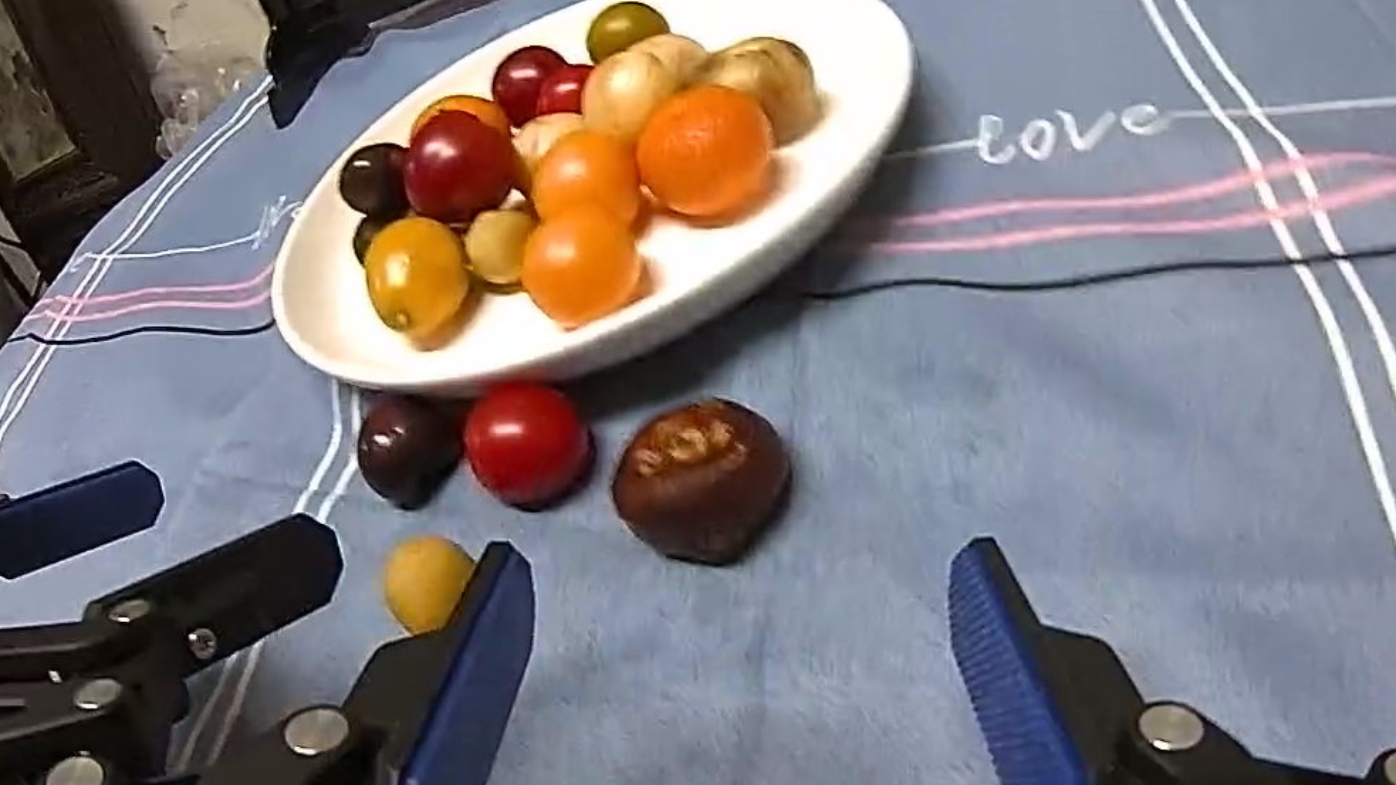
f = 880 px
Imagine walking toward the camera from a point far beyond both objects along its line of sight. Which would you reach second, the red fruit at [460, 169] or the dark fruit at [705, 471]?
the dark fruit
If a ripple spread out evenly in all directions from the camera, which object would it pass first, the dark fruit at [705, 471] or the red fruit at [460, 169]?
the dark fruit
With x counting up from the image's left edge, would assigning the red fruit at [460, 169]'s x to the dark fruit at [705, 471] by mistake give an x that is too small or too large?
too small
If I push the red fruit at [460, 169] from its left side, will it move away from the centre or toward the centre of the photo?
toward the centre
